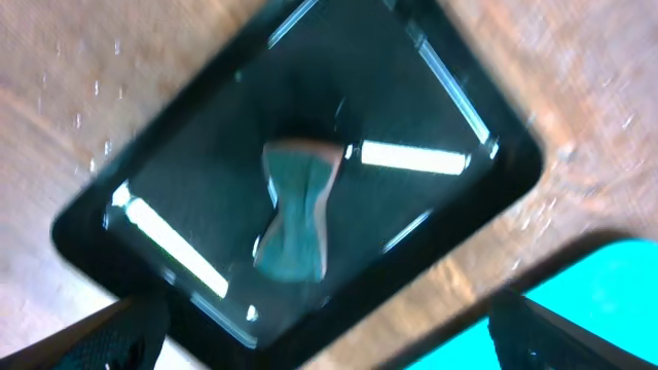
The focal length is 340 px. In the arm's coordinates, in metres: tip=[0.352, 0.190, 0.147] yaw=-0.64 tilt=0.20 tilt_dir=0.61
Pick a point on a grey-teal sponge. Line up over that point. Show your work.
Grey-teal sponge: pixel (296, 210)
Going straight down, the gripper lands at: (317, 189)
Error right in the image ~ -0.013 m
Error up in the image ~ -0.015 m
Image right, in the arm's axes = (cos(yaw), sin(yaw)) = (cos(-0.64), sin(-0.64)) = (0.802, -0.597)
Image up, in the arm's axes = (-sin(yaw), cos(yaw)) = (0.597, 0.802)
Move = error right * image right + error up * image up = -0.013 * (0.802, -0.597) + (-0.015) * (0.597, 0.802) = (-0.019, -0.004) m
Goal = tip + move = (0.352, 0.190) + (-0.019, -0.004) = (0.333, 0.186) m
Distance to move = sqrt((-0.019)**2 + (-0.004)**2) = 0.019 m
Lined up before the move (within 0.02 m)? 0.019 < 0.02, so yes
